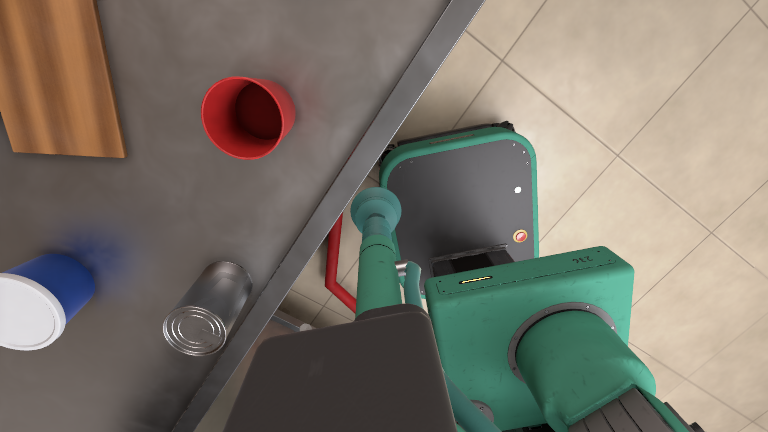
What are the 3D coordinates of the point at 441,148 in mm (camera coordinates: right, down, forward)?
(173, -203, 1077)

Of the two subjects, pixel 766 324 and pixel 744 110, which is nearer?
pixel 744 110

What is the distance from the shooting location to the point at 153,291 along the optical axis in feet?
1.590

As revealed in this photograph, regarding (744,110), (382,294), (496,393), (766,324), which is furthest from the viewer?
(766,324)

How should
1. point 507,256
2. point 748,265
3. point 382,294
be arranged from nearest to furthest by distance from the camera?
point 382,294 < point 507,256 < point 748,265

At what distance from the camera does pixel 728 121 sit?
135.3 cm

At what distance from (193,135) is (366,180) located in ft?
3.198

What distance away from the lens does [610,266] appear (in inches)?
20.77

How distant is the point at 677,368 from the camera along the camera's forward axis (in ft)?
5.969

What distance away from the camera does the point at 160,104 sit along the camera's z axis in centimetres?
39.7

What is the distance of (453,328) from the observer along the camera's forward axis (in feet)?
1.775

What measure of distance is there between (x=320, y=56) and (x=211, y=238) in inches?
10.35

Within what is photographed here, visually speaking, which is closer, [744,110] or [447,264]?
[447,264]

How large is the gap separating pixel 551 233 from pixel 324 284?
98.0 cm

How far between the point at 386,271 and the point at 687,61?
1.649m

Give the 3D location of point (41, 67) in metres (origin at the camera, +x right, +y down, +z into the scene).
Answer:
(-0.354, -0.154, 0.371)

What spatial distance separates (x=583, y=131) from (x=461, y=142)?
587 mm

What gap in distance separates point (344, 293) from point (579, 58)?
1.228 meters

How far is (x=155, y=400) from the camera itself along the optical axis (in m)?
0.557

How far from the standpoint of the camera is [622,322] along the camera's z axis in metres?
0.552

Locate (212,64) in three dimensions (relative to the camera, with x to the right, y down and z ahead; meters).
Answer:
(-0.184, -0.162, 0.384)

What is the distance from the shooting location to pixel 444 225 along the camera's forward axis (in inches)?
46.13

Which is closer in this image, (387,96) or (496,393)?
(387,96)
